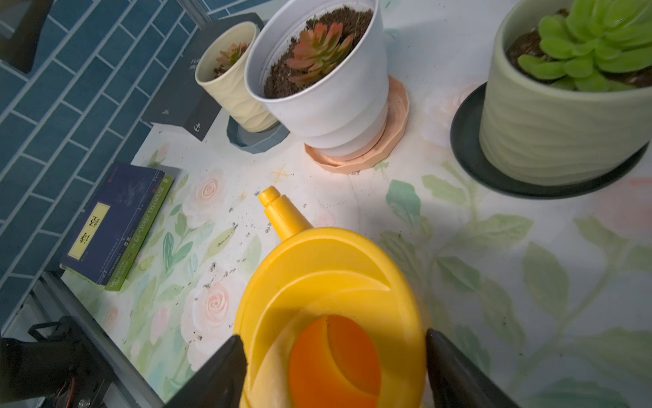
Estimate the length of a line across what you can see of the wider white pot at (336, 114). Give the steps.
Physical size ≈ 13.5 cm
Edge pixels: (245, 79), (387, 79)
Size in pixels = 387 - 245 = 142 px
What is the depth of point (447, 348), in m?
0.083
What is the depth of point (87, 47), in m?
0.512
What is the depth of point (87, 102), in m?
0.528
